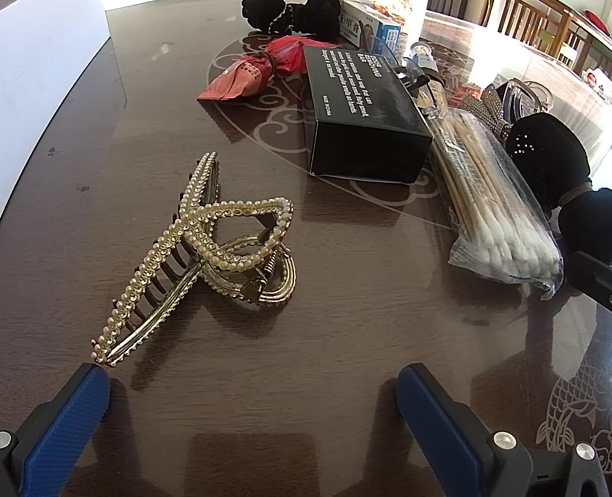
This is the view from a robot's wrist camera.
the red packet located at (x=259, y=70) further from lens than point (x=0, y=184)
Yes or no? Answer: Yes
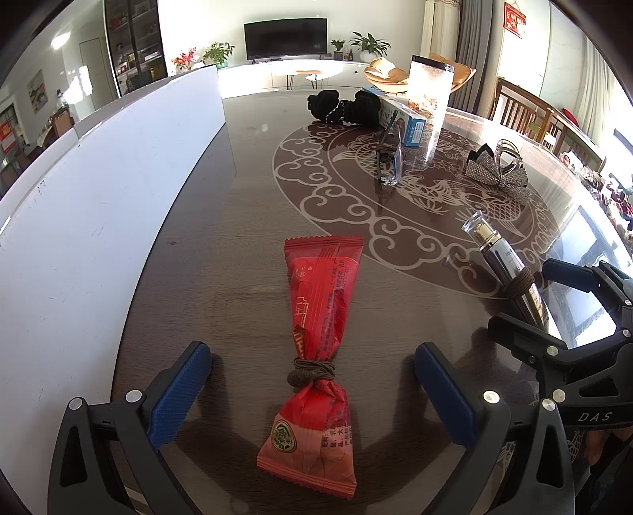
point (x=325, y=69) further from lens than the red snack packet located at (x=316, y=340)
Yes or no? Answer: Yes
